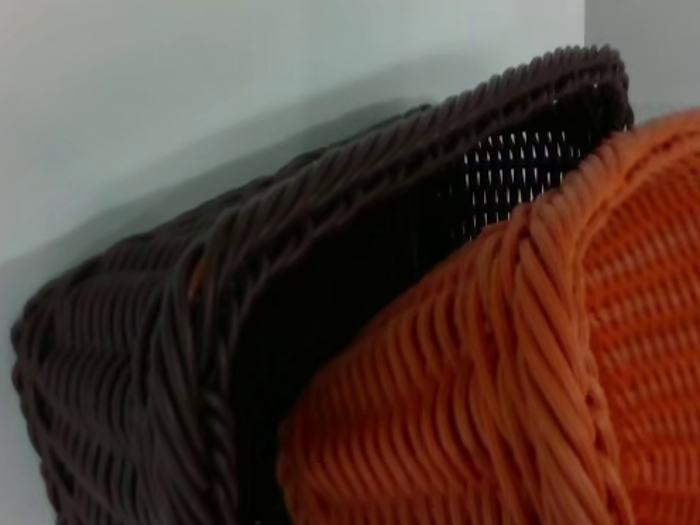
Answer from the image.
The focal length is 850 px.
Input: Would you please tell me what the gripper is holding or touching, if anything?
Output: No gripper is visible in the picture, so I can't tell whether it is holding or touching anything.
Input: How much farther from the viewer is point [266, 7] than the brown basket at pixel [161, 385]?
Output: around 13 cm
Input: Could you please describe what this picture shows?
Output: The picture shows a close-up of a dark brown woven basket and an orange woven basket, tilted against a pale, plain background.
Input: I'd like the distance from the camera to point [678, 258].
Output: around 38 cm
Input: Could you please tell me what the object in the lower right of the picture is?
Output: It is an orange woven basket.
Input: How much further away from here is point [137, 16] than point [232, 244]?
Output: around 7 cm
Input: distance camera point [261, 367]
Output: around 33 cm
